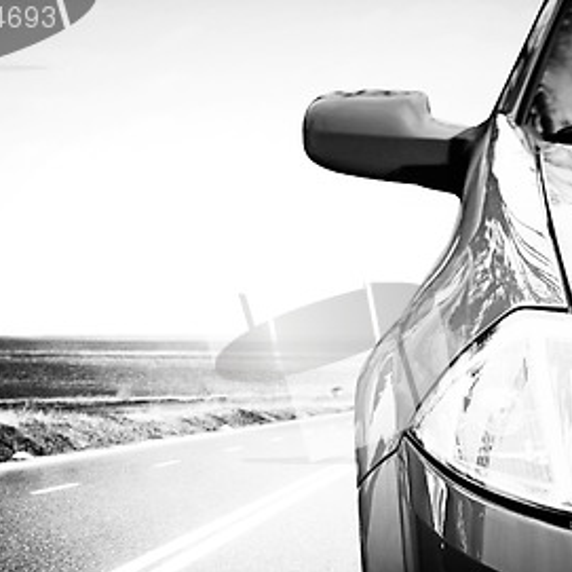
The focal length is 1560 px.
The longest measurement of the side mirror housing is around 0.24 m.
